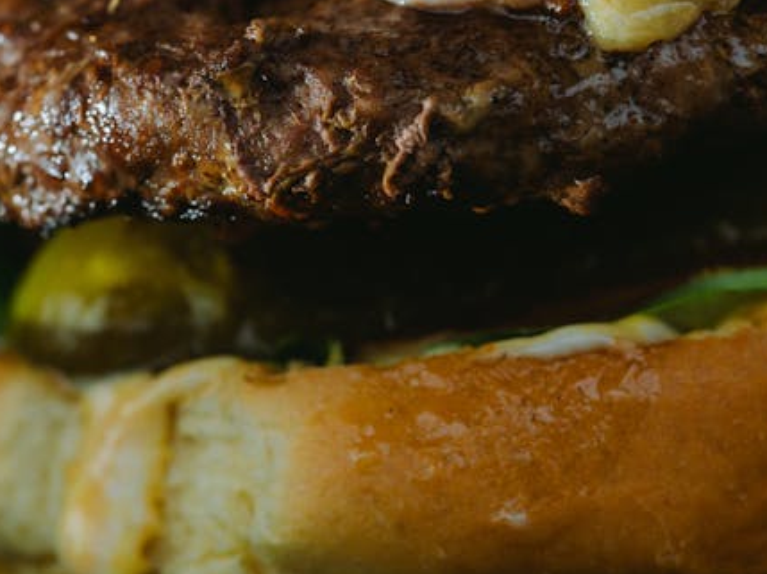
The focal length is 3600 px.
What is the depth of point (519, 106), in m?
0.306
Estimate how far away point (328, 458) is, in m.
0.318
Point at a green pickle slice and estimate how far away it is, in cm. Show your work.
Position in the image: (126, 295)
Edges: (11, 308), (236, 287)
Apparent size = sqrt((236 - 11)^2 + (308 - 287)^2) = 226 px
Physical size ≈ 2.1 cm
Distance from the camera = focal length * physical size / apparent size = 3600 * 2.1 / 226 = 33.5 cm
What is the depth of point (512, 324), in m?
0.328
